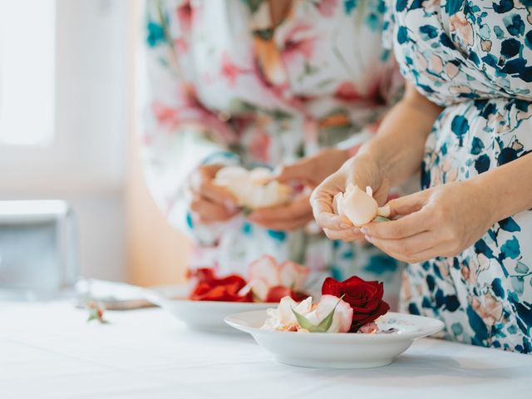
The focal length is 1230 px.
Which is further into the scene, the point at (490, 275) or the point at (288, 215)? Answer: The point at (288, 215).
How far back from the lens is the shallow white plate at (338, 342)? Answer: 1.19 metres.
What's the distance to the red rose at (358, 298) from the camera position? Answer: 1.25 metres.
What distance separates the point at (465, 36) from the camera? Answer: 1.36 metres.
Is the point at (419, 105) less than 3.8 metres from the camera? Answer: Yes.
